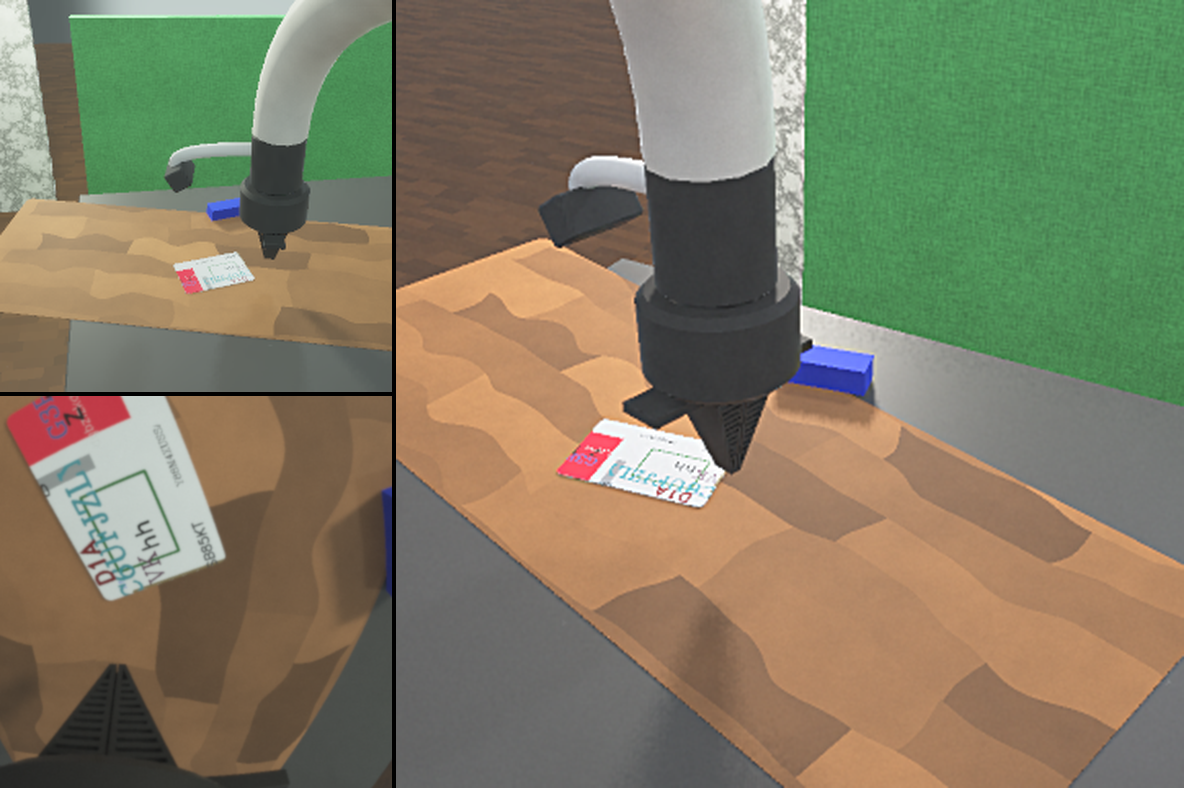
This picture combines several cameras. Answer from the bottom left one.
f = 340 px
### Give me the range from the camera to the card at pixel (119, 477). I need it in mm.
113 mm.

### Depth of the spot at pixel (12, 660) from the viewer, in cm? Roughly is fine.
16 cm.

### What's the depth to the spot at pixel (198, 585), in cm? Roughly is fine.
14 cm.

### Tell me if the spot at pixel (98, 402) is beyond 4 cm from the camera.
Yes.

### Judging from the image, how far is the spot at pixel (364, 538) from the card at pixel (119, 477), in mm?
107 mm.

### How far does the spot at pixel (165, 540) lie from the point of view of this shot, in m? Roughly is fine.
0.13 m.

